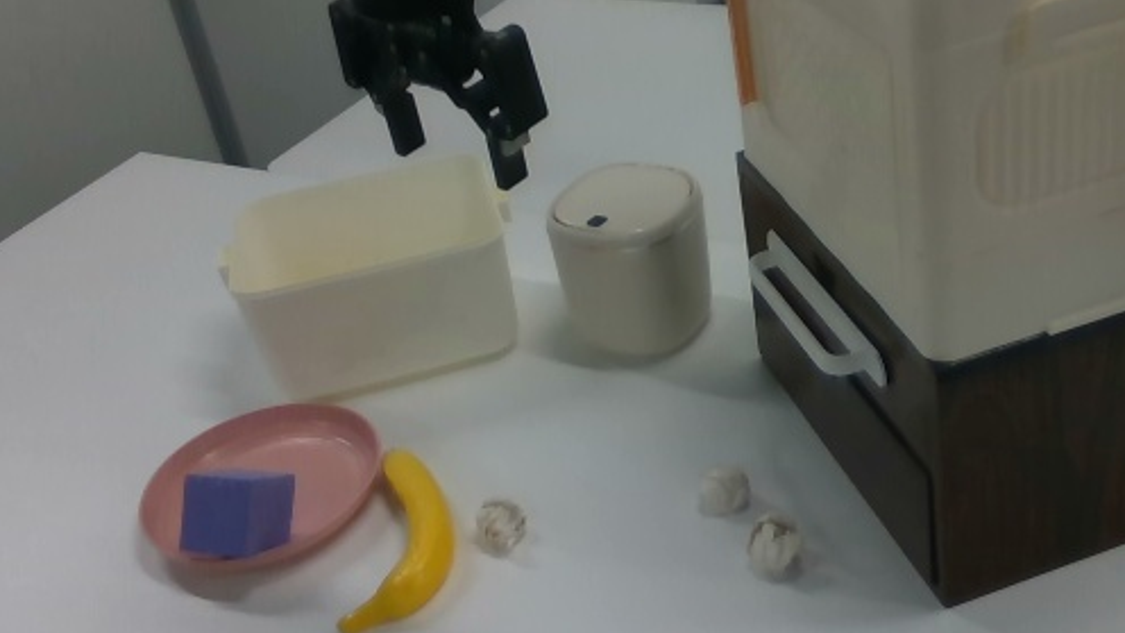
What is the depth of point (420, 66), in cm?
80.4
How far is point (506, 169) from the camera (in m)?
0.830
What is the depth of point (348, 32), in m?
0.844
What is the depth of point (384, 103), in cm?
87.1
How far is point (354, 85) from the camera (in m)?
0.869
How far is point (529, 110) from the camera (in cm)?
80.1
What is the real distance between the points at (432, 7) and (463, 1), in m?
0.021
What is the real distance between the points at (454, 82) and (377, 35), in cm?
6.7
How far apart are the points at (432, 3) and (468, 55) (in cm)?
3.8
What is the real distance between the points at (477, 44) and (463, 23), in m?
0.015
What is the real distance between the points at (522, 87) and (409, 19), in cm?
7.3
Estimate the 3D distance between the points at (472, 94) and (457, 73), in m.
0.015
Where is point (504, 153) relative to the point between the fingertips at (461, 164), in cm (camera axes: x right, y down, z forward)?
3.3, -0.2, -4.8
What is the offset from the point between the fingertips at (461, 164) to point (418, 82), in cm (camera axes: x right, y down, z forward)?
-2.0, -4.5, -4.0
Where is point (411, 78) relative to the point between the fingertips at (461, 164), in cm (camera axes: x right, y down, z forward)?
-2.4, -4.8, -3.9
